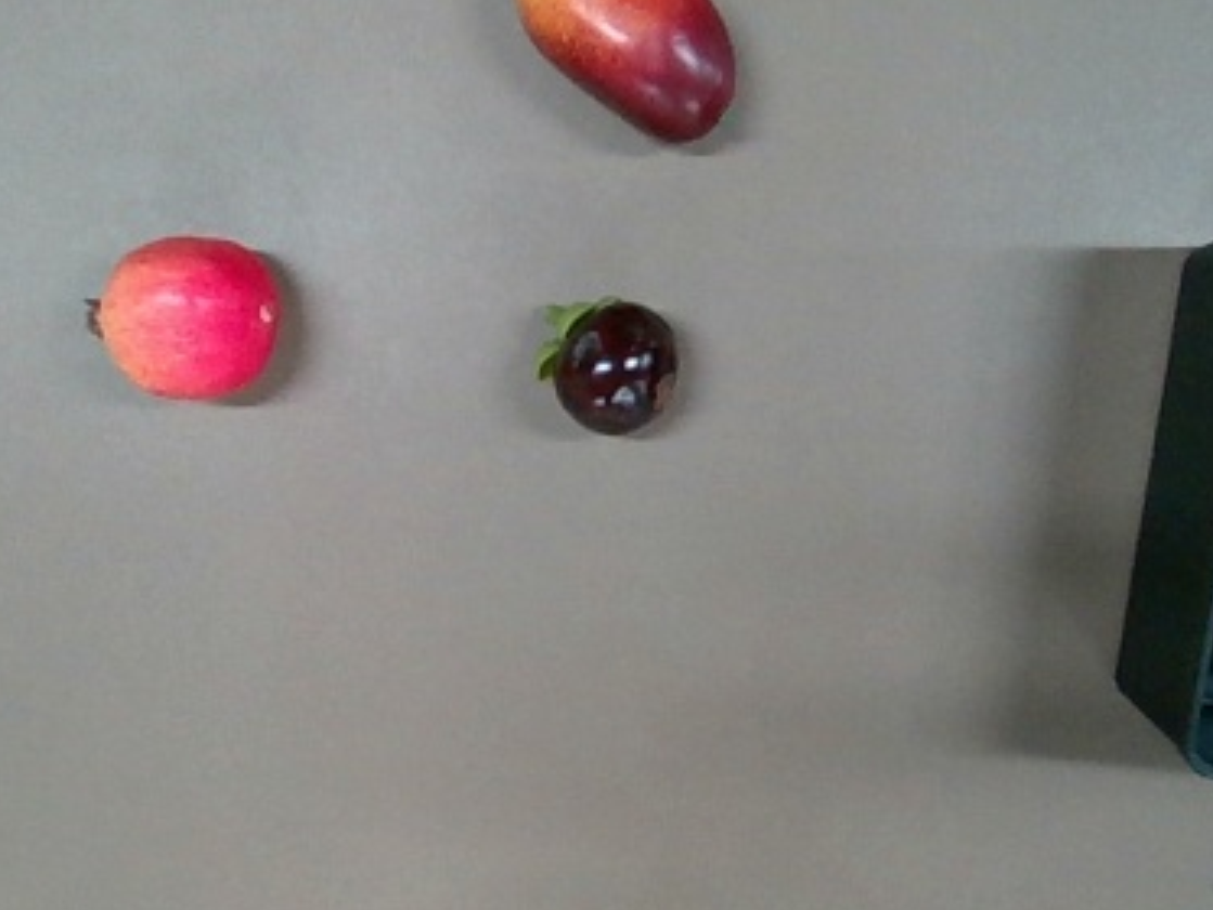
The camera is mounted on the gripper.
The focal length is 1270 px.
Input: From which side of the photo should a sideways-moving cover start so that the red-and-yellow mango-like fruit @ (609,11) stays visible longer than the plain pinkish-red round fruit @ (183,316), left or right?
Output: left
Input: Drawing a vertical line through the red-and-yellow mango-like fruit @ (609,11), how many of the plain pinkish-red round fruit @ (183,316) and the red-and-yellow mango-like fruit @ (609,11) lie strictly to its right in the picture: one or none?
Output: none
